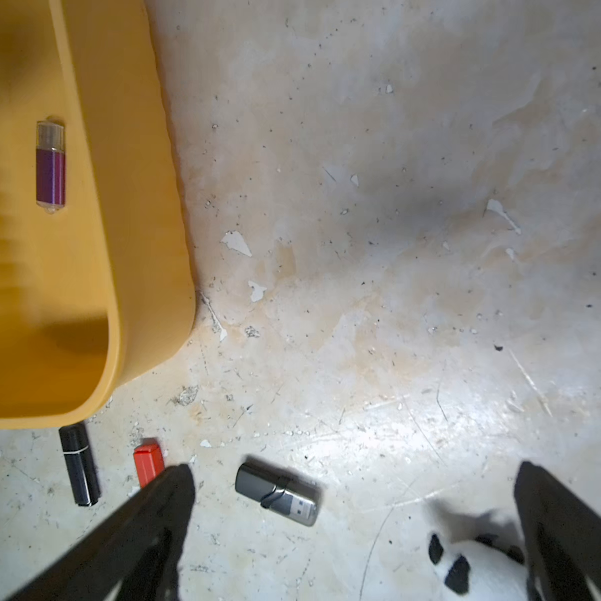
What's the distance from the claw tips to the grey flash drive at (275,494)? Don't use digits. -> Thirteen centimetres
